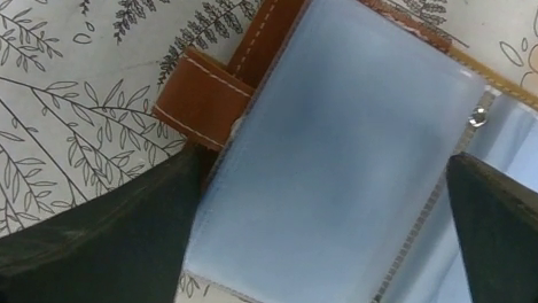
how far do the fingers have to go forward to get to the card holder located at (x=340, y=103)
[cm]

1.0 cm

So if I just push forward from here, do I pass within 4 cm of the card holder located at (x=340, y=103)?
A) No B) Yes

B

